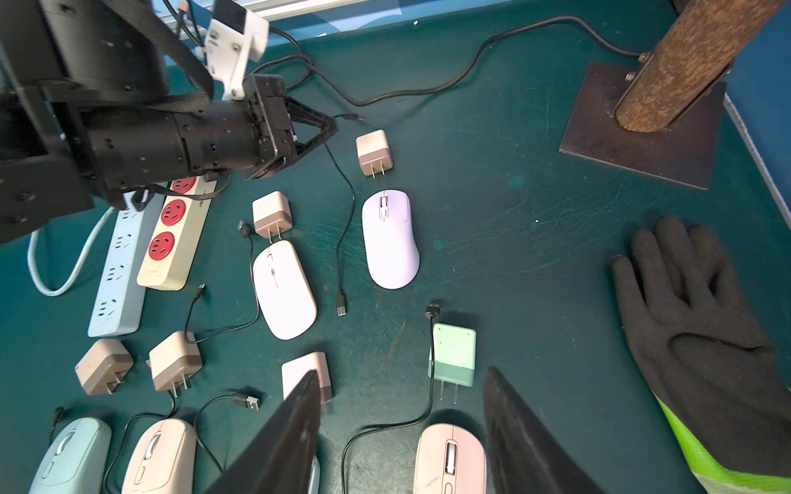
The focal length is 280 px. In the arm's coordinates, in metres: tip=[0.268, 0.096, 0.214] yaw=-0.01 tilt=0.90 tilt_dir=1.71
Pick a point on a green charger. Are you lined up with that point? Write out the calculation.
Green charger: pixel (452, 355)
Where the gripper would land if lowered vertically: (431, 379)
Gap right in the picture ≈ 0.019 m
Gap up in the picture ≈ 0.019 m
Picture right, in the arm's axes = (cos(yaw), sin(yaw)) = (cos(-0.01), sin(-0.01)) = (1.000, -0.010)
Picture up, in the arm's axes = (-sin(yaw), cos(yaw)) = (0.010, 1.000)
Move = gap right × picture right + gap up × picture up = 0.019 × (1.000, -0.010) + 0.019 × (0.010, 1.000) = (0.019, 0.019) m
Target = tip + move = (0.268, 0.096) + (0.019, 0.019) = (0.287, 0.115) m
Distance to move = √(0.019² + 0.019²) = 0.027 m
Lined up (within 0.02 m)? 0.027 ≥ 0.02, so no
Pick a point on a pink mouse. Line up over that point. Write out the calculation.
Pink mouse: pixel (450, 458)
Where the gripper would land if lowered vertically: (431, 379)
Gap right in the picture ≈ 0.012 m
Gap up in the picture ≈ -0.056 m
Picture right, in the arm's axes = (cos(yaw), sin(yaw)) = (cos(-0.01), sin(-0.01)) = (1.000, -0.010)
Picture up, in the arm's axes = (-sin(yaw), cos(yaw)) = (0.010, 1.000)
Move = gap right × picture right + gap up × picture up = 0.012 × (1.000, -0.010) + (-0.056) × (0.010, 1.000) = (0.011, -0.056) m
Target = tip + move = (0.268, 0.096) + (0.011, -0.056) = (0.279, 0.040) m
Distance to move = √(0.011² + (-0.056)²) = 0.057 m
Lined up before the move (within 0.02 m)? 0.057 ≥ 0.02, so no
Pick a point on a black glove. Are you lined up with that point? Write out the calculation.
Black glove: pixel (702, 326)
Where the gripper would land if lowered vertically: (431, 379)
Gap right in the picture ≈ 0.233 m
Gap up in the picture ≈ 0.040 m
Picture right, in the arm's axes = (cos(yaw), sin(yaw)) = (cos(-0.01), sin(-0.01)) = (1.000, -0.010)
Picture up, in the arm's axes = (-sin(yaw), cos(yaw)) = (0.010, 1.000)
Move = gap right × picture right + gap up × picture up = 0.233 × (1.000, -0.010) + 0.040 × (0.010, 1.000) = (0.233, 0.038) m
Target = tip + move = (0.268, 0.096) + (0.233, 0.038) = (0.501, 0.134) m
Distance to move = √(0.233² + 0.038²) = 0.236 m
Lined up (within 0.02 m)? 0.236 ≥ 0.02, so no
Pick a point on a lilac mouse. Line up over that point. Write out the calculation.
Lilac mouse: pixel (390, 240)
Where the gripper would land if lowered vertically: (431, 379)
Gap right in the picture ≈ -0.040 m
Gap up in the picture ≈ 0.130 m
Picture right, in the arm's axes = (cos(yaw), sin(yaw)) = (cos(-0.01), sin(-0.01)) = (1.000, -0.010)
Picture up, in the arm's axes = (-sin(yaw), cos(yaw)) = (0.010, 1.000)
Move = gap right × picture right + gap up × picture up = -0.040 × (1.000, -0.010) + 0.130 × (0.010, 1.000) = (-0.039, 0.130) m
Target = tip + move = (0.268, 0.096) + (-0.039, 0.130) = (0.229, 0.226) m
Distance to move = √((-0.039)² + 0.130²) = 0.136 m
Lined up before the move (within 0.02 m)? 0.136 ≥ 0.02, so no
